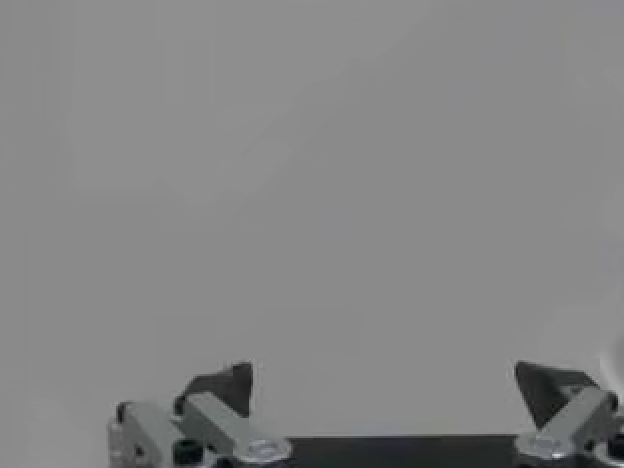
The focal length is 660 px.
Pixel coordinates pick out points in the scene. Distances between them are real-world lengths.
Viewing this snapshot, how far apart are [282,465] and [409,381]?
0.526 meters

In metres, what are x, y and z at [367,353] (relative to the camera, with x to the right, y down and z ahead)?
(0.058, 0.122, 0.669)

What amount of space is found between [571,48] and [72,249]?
21.39 inches

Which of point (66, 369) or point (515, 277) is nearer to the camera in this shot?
point (515, 277)

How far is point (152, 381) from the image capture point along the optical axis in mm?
708

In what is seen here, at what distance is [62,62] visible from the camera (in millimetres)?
685

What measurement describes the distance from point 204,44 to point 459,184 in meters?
0.290

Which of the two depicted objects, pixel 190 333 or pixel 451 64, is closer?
pixel 451 64

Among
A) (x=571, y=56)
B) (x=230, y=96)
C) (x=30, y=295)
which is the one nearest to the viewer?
(x=571, y=56)

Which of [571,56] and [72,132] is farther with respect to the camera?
[72,132]

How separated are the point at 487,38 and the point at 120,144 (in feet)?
1.257

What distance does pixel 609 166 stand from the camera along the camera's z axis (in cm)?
61.1

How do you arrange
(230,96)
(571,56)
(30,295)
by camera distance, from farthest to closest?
(30,295) > (230,96) > (571,56)

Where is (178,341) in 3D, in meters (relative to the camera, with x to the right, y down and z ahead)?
(-0.139, 0.112, 0.699)

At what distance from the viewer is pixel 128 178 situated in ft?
2.257

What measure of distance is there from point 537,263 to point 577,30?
0.741 ft

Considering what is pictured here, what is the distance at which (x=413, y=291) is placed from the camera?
0.655 m

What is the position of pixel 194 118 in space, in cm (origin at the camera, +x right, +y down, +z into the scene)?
(-11.8, -11.7, 67.0)

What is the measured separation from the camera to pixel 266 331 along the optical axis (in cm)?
68.3

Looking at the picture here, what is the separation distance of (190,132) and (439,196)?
0.851 ft

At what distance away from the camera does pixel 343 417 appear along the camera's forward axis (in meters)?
0.680

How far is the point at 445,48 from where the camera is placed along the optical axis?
0.622 metres

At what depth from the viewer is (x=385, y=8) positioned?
2.057 ft
